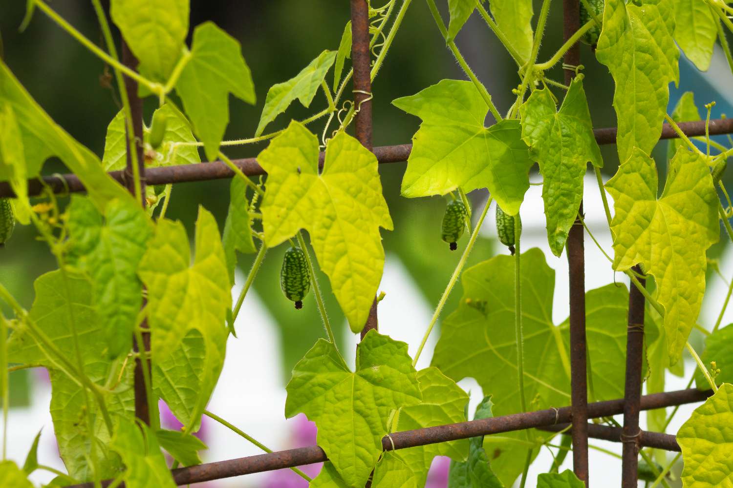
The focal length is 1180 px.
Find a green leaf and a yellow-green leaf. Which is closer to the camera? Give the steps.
Green leaf: pixel (188, 310), depth ≈ 42.4 cm
Yellow-green leaf: pixel (666, 234), depth ≈ 51.3 cm
Comparison: 42.4 < 51.3
Closer: green leaf
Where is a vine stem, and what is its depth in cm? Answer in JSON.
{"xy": [452, 278], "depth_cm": 55.7}
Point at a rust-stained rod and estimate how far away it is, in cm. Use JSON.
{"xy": [130, 187], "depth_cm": 45.5}
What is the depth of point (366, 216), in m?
0.47
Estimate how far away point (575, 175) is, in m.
0.51
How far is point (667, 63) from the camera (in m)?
0.51
